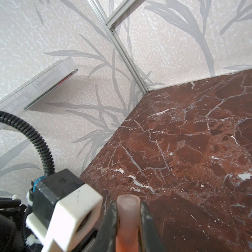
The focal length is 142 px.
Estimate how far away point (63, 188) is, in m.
0.11
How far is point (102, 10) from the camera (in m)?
0.70
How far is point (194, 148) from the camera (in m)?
0.38
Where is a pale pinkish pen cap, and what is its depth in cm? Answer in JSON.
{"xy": [127, 205], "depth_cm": 8.6}
